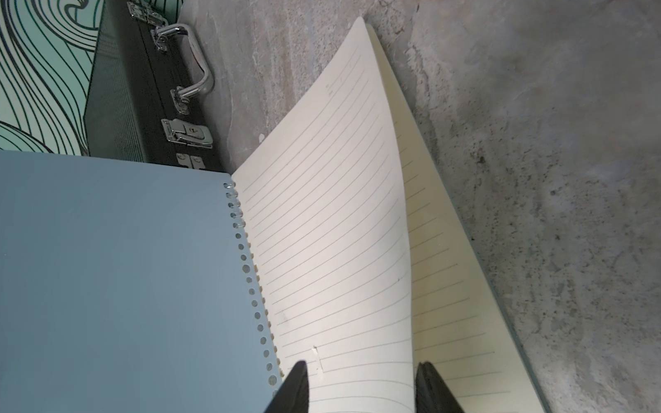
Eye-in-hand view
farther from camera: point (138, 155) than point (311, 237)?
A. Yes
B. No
A
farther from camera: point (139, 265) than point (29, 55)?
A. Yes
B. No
B
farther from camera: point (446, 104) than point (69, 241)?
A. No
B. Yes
A
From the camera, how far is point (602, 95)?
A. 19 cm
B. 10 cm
B
